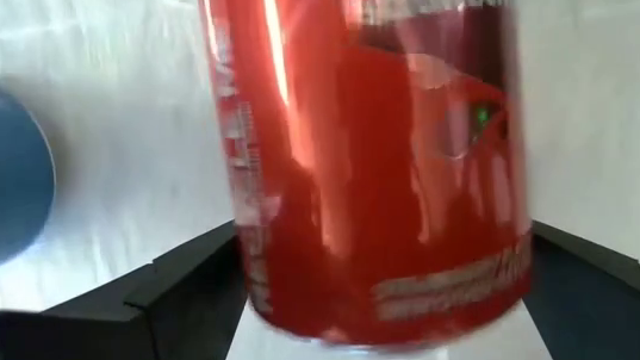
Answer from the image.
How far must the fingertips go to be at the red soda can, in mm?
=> 62 mm
